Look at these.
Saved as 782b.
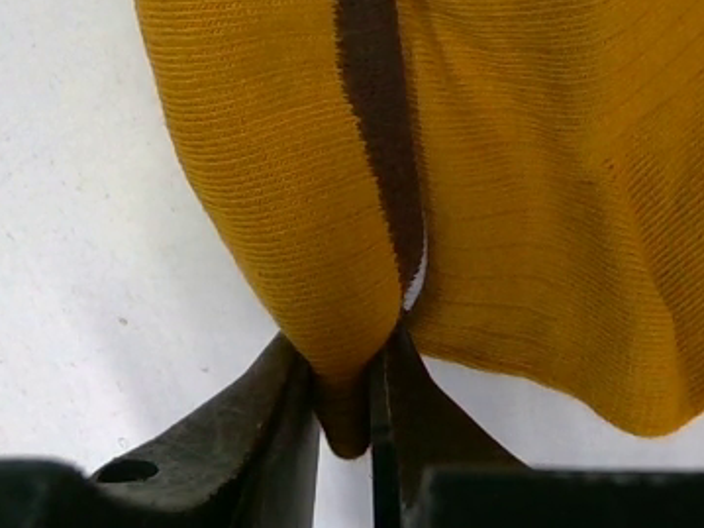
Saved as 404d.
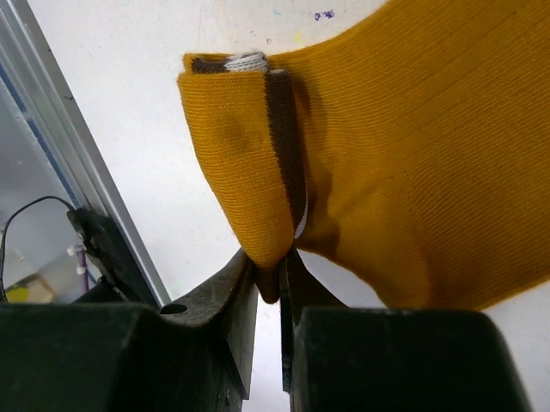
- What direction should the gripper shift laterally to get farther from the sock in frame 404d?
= left
